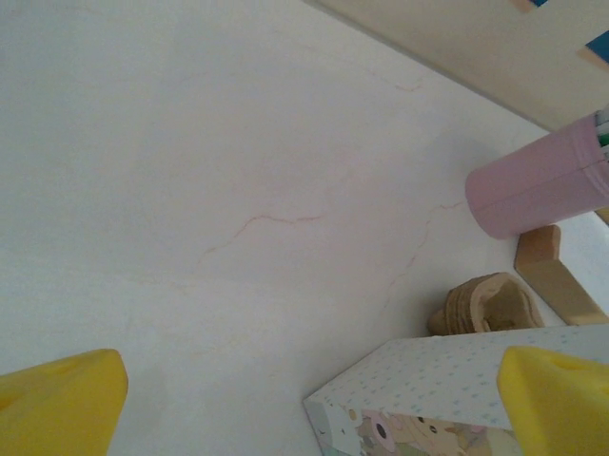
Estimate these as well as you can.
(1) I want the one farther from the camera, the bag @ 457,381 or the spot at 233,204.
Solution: spot at 233,204
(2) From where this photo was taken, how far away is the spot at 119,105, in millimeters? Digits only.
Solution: 294
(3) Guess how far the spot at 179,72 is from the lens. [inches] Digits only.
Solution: 13.1
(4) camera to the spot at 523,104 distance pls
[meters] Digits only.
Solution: 0.692
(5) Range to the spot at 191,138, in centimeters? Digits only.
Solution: 31.8
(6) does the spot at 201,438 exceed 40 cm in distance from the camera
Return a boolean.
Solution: False
